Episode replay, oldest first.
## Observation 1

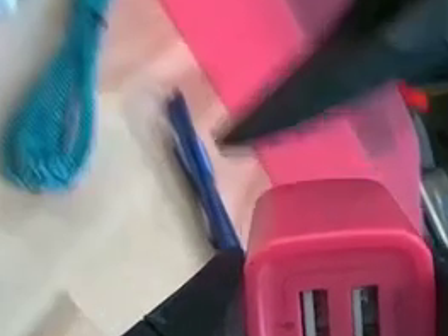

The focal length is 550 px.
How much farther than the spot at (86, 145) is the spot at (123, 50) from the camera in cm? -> The gap is 7.1 centimetres.
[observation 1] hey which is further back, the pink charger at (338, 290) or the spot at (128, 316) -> Looks like the spot at (128, 316).
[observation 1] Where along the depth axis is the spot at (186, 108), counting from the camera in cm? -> 29.2 centimetres, roughly.
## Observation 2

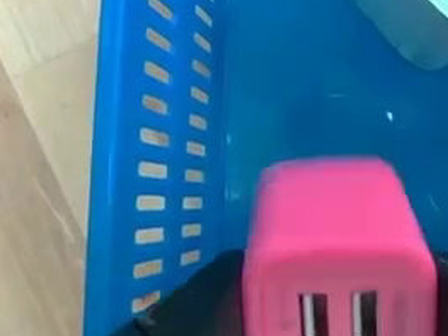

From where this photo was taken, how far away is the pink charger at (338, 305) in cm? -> It's roughly 8.8 centimetres from the lens.
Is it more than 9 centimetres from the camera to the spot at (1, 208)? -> yes
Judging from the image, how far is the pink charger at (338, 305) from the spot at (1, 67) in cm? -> They're about 13.6 centimetres apart.
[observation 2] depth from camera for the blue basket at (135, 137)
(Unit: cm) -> 11.4 centimetres from the camera.
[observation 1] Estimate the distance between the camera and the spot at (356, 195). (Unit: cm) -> About 10.9 centimetres.
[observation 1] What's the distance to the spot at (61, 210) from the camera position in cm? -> I'd say 21.9 centimetres.
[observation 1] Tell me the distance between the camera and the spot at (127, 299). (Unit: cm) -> Roughly 23.1 centimetres.
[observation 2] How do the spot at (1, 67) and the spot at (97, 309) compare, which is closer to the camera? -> The spot at (97, 309) is nearer the lens.
